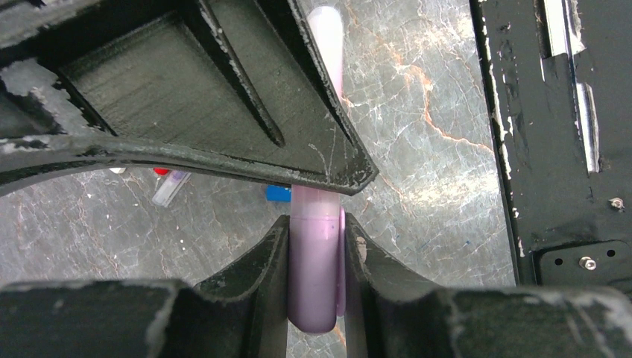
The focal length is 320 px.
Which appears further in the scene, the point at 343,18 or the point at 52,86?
the point at 343,18

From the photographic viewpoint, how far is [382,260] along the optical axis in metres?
0.091

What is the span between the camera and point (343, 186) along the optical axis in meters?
0.109

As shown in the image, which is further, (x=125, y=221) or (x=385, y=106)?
(x=125, y=221)

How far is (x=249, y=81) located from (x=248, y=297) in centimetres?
5.9

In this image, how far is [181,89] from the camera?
0.278 ft

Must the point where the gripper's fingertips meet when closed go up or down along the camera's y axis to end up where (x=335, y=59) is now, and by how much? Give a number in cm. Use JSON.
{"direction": "up", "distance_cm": 6.7}

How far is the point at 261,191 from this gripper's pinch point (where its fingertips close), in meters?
0.150

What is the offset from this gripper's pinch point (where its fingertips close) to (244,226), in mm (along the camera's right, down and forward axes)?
(-68, 24, 146)

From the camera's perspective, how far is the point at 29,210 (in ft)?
1.031

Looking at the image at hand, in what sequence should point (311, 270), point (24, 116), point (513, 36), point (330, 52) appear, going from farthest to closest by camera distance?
point (513, 36) > point (330, 52) > point (311, 270) > point (24, 116)

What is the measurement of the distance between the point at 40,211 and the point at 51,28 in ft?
1.123

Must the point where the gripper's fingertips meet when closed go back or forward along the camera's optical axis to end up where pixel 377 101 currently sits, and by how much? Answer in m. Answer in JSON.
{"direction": "forward", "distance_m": 0.121}

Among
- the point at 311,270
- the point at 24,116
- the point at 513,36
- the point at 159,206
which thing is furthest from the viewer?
the point at 159,206

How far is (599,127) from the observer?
254 millimetres

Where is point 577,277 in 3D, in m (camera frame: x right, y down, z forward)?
(0.214, 0.081, 0.266)

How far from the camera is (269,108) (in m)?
0.096

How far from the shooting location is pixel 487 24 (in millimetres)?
255

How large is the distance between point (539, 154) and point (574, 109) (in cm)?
4.3

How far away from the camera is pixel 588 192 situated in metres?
0.261

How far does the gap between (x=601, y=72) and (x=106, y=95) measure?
1.070ft

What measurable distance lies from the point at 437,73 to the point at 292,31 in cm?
20.5

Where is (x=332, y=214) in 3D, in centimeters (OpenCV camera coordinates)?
(0.4, 1.2, 11.3)

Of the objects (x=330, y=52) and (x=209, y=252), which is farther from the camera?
(x=209, y=252)

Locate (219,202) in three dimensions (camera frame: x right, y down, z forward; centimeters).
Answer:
(-9.3, 2.1, 29.5)

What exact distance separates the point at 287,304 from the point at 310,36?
0.090 m

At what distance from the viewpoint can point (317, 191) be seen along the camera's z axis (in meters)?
0.114
